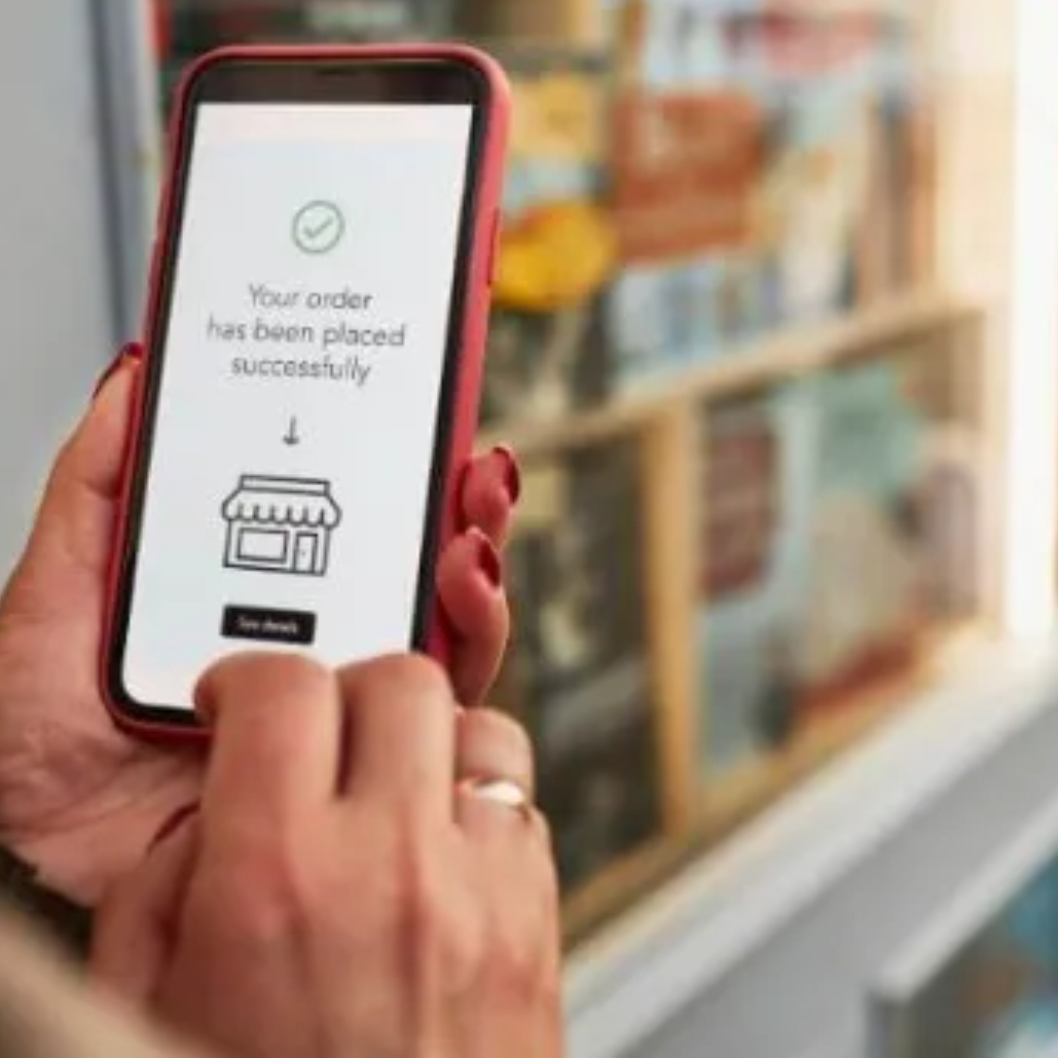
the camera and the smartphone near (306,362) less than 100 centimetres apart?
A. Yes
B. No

A

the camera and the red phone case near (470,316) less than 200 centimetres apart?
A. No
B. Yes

B

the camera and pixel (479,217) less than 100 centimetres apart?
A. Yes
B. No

A

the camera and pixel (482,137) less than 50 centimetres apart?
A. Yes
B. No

B

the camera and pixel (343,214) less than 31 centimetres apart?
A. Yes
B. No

B

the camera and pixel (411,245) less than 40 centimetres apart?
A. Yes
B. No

B

